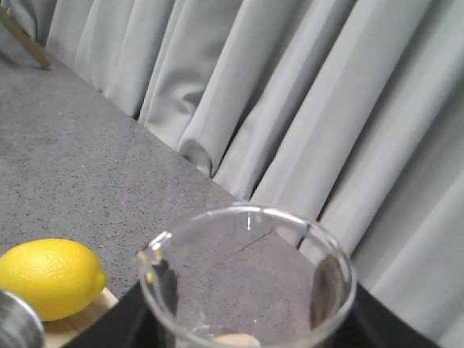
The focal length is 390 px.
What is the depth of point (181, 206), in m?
0.599
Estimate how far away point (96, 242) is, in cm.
46.1
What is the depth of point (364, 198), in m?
0.552
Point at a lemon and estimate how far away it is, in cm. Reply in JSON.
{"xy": [57, 274], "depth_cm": 30.2}
